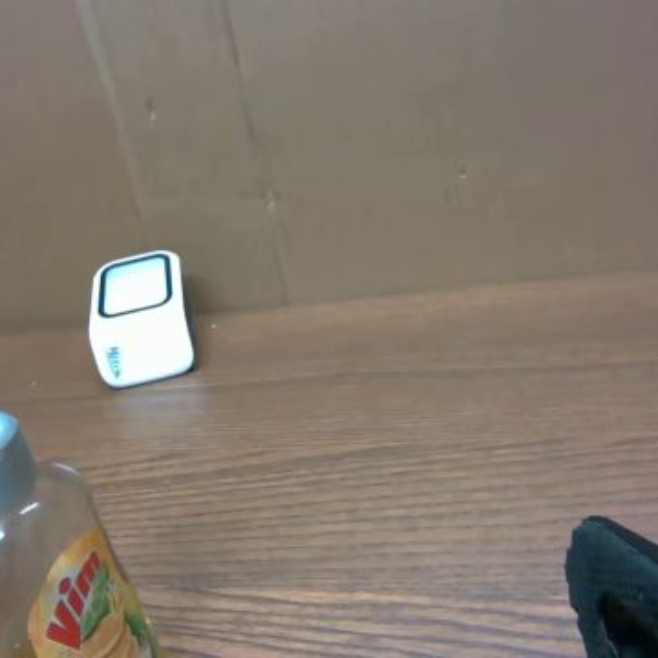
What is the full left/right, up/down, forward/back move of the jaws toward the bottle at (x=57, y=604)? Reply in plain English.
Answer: The arm brings its fingertips to the bottle at (x=57, y=604) by translating the gripper 8.1 cm to the left, 10.4 cm down and 7.6 cm forward.
